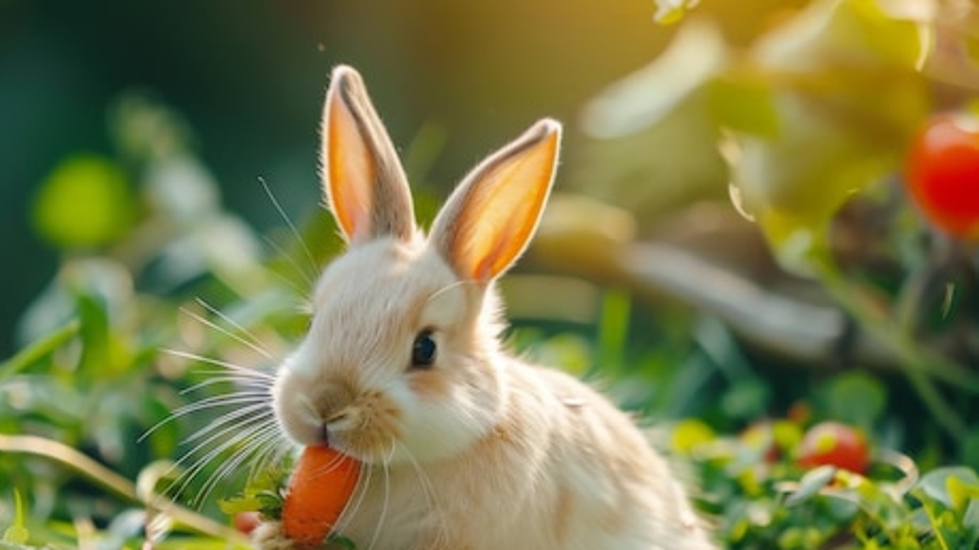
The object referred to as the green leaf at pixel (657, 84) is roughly six centimetres long.
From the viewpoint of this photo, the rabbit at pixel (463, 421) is ninety-one centimetres away.
